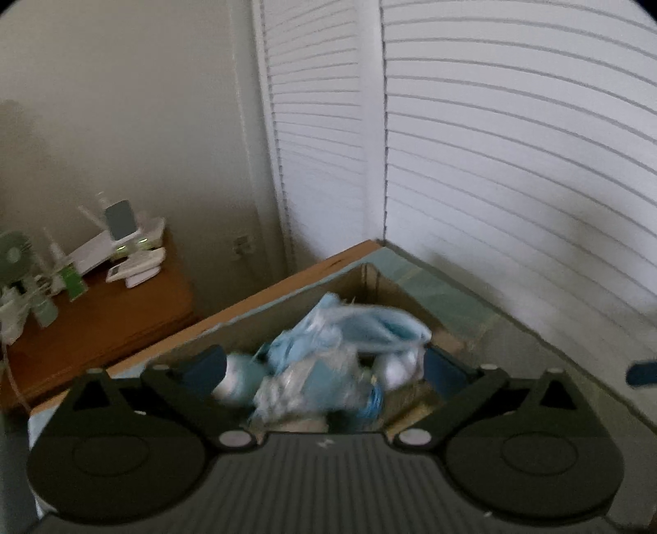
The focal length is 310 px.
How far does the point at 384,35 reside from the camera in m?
0.292

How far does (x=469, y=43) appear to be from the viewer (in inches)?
8.43

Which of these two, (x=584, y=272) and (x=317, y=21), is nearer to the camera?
(x=584, y=272)

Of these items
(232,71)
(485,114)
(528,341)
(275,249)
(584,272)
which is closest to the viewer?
(584,272)

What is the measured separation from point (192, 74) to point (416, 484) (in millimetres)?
842

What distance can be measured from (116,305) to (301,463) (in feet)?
1.852

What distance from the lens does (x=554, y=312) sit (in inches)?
10.35

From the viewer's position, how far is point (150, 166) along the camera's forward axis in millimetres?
647

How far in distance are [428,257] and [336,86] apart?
0.328m

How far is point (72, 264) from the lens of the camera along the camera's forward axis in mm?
468

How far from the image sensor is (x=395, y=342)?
217 mm

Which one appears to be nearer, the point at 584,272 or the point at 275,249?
the point at 584,272

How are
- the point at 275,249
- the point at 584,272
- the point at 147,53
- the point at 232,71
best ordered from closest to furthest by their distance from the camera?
the point at 584,272
the point at 147,53
the point at 232,71
the point at 275,249

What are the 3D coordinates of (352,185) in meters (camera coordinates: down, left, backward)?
(-0.166, -0.052, -0.545)

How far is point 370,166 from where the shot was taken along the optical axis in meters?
0.425

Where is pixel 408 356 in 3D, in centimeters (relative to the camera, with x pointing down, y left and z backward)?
(6.3, -6.6, -22.7)

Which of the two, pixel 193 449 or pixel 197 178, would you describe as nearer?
pixel 193 449

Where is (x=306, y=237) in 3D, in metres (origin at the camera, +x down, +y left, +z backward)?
(-0.105, 0.048, -0.818)

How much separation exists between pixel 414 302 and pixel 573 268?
17.4 centimetres

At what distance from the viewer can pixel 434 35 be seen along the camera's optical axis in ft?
0.788

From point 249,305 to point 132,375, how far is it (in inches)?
6.50

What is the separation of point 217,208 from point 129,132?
0.337m

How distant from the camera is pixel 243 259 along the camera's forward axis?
95.3 cm
